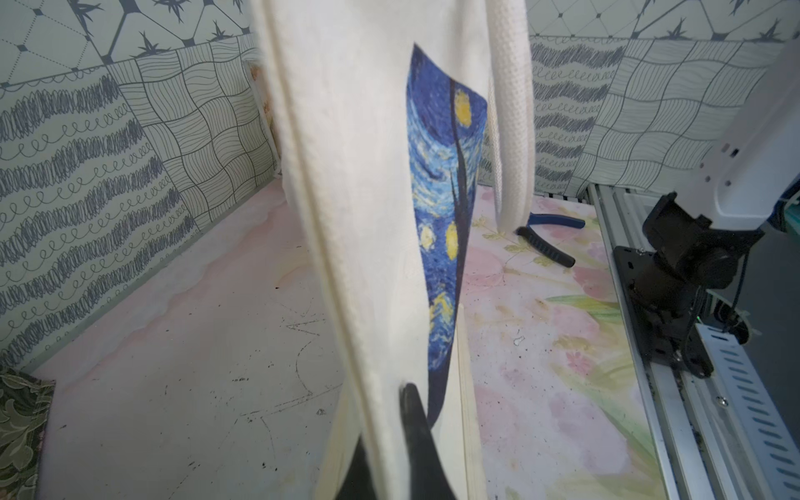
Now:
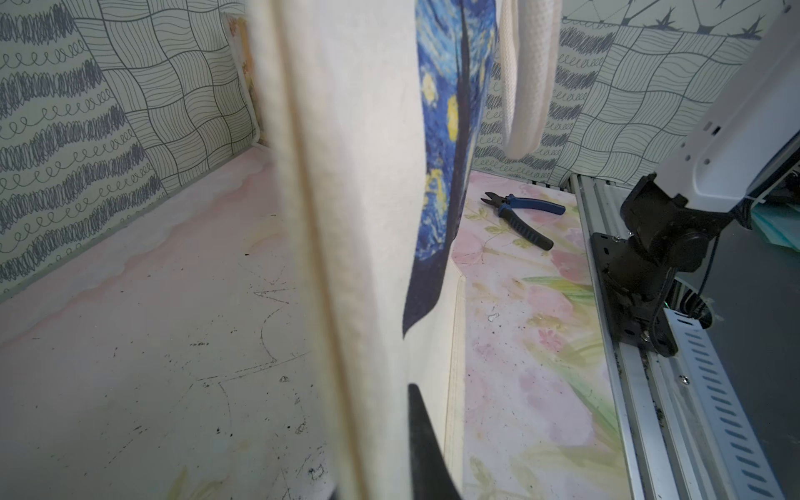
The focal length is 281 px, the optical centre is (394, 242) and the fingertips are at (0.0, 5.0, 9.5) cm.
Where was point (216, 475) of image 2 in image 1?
out of view
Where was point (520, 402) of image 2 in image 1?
[551, 429]
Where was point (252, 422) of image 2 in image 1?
[294, 456]
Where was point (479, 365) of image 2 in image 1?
[508, 392]
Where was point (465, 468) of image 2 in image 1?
out of view
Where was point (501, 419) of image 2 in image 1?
[533, 448]
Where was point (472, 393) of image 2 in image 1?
[503, 422]
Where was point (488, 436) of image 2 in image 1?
[522, 465]
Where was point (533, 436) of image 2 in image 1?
[568, 465]
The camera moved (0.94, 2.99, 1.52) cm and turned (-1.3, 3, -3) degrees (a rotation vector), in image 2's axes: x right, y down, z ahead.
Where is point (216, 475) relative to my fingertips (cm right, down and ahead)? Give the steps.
Same point in image 1: out of view, so can't triangulate
Depth ≈ 24.1 cm
Right of the camera ≈ -15.3 cm
Down from the camera ≈ 18.7 cm
From the fingertips = (right, down, depth) − fingertips = (-15.3, 18.7, 24.1) − (0.0, 5.0, 9.5) = (-15.3, 13.7, 14.6) cm
If I closed now, would that point be between the fingertips? no
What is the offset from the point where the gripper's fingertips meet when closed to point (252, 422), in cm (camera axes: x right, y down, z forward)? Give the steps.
Same point in image 1: (294, 456)
Lens distortion: small, but non-square pixels can throw off triangulation
Depth ≈ 27.0 cm
Right of the camera ≈ -13.7 cm
Down from the camera ≈ 16.2 cm
From the fingertips = (right, down, depth) − fingertips = (-13.7, 16.2, 27.0) − (0.0, 5.0, 9.5) = (-13.7, 11.2, 17.5) cm
If I closed now, would that point be between the fingertips? no
